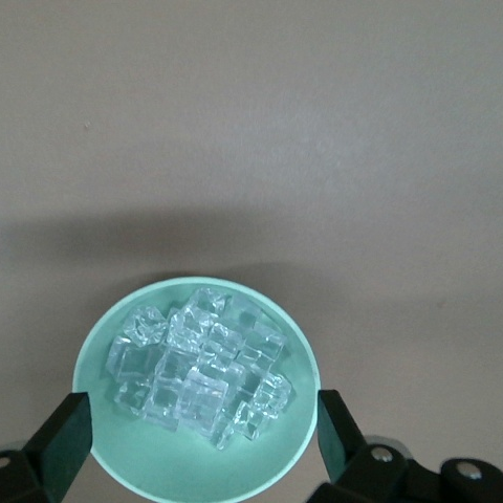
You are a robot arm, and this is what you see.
<question>With the gripper held fixed, is a leftward move what the pale green bowl at column 163, row 465 needs to line up with it?</question>
<answer>no</answer>
<question>Is the ice at column 146, row 325 situated farther than 5.9 centimeters from the tips of the gripper's fingers, straight-line?</question>
<answer>yes</answer>
<question>Answer down or up: on screen, which way is the ice at column 146, row 325 from the pale green bowl at column 163, row 465?</question>
<answer>up</answer>
